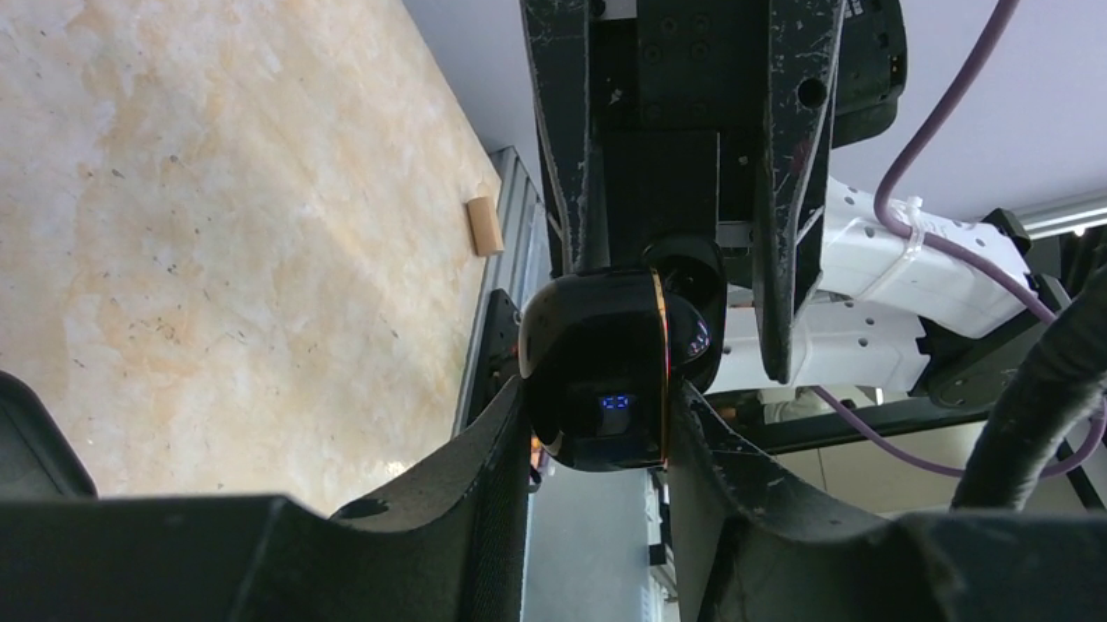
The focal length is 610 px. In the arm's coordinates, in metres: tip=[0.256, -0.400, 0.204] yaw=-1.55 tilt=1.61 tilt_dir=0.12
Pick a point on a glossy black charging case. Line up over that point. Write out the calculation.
Glossy black charging case: pixel (598, 364)
Spot straight below the gripper: (76, 525)
Error right in the image ≈ -0.023 m (as if seen from straight overhead; perspective puts the point's pixel right of the landing spot)
Error up in the image ≈ -0.013 m (as if seen from straight overhead; perspective puts the point's pixel above the landing spot)
Image right, in the arm's axes = (cos(yaw), sin(yaw)) = (cos(-1.55), sin(-1.55)) = (0.021, -1.000)
Image up, in the arm's axes = (-sin(yaw), cos(yaw)) = (1.000, 0.021)
Move = error right * image right + error up * image up = -0.023 * (0.021, -1.000) + (-0.013) * (1.000, 0.021) = (-0.013, 0.023) m
Goal = tip + move = (0.256, -0.400) + (-0.013, 0.023) = (0.243, -0.377) m
Length of the move = sqrt((-0.013)^2 + 0.023^2) = 0.026 m
Already lined up (within 0.02 m)? 0.026 >= 0.02, so no
